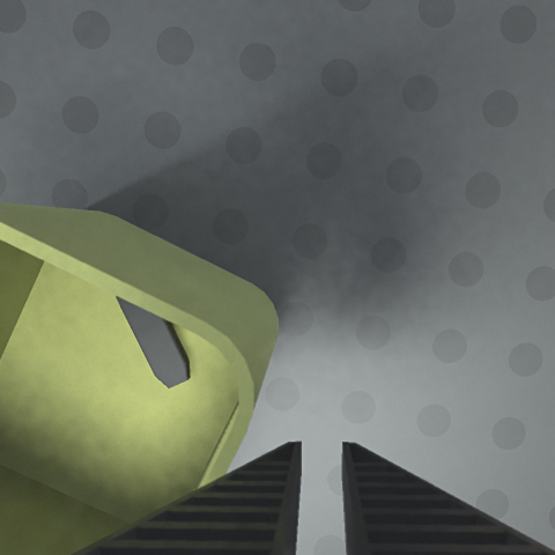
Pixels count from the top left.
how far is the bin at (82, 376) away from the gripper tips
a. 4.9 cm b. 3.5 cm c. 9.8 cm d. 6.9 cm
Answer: c.
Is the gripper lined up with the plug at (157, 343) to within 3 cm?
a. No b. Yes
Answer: a.
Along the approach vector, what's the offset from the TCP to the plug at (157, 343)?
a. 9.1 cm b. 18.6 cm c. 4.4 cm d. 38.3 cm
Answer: c.
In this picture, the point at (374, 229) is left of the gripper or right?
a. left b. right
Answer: b.
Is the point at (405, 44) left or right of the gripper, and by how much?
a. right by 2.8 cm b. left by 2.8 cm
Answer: a.
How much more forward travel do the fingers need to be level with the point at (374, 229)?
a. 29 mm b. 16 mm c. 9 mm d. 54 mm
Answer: d.
